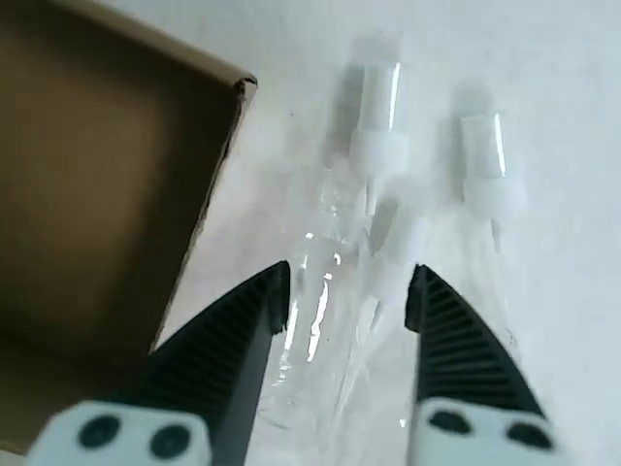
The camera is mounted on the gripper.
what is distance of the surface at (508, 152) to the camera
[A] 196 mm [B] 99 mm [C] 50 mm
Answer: [A]
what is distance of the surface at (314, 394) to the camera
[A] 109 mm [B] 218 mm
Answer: [B]
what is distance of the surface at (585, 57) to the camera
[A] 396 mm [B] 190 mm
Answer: [B]
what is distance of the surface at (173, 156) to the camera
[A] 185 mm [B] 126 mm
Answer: [A]
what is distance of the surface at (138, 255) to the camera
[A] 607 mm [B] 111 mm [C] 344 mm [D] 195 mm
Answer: [D]
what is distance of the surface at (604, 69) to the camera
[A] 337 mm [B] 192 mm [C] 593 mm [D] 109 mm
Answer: [B]
